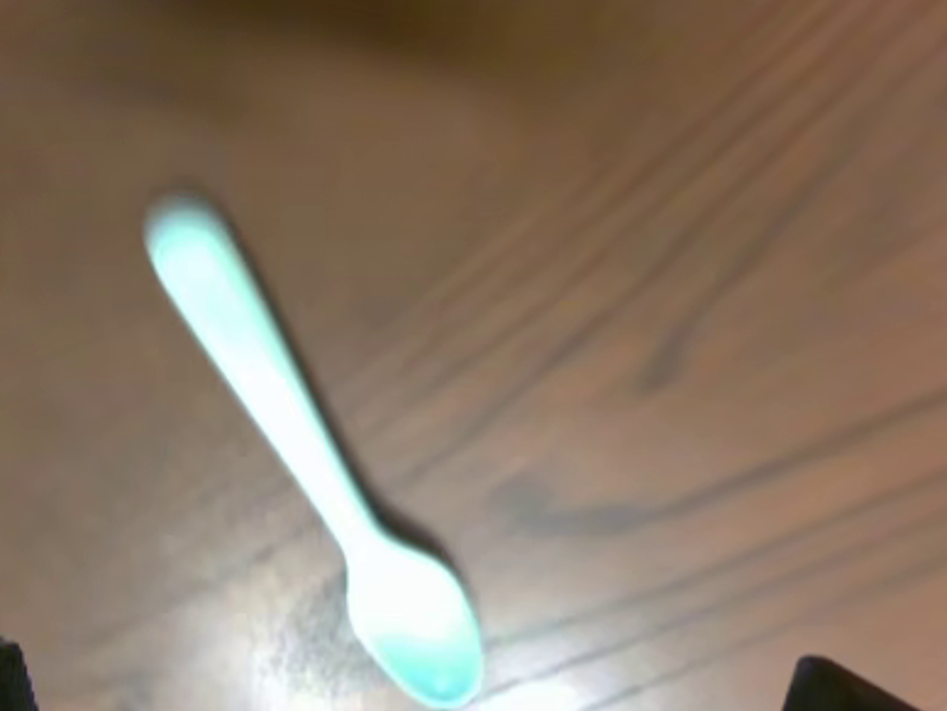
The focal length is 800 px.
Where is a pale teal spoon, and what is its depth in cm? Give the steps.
Location: (411, 612)
Edges: (180, 198), (460, 704)
Span in the image = √((460 − 180)² + (704 − 198)²) = 578 px
Real span ≈ 16.7 cm
Depth = focal length × real span / span in the image = 800 × 16.7 / 578 = 23.1 cm
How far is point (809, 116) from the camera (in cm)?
20.8
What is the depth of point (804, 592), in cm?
23.9
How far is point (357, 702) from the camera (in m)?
0.245
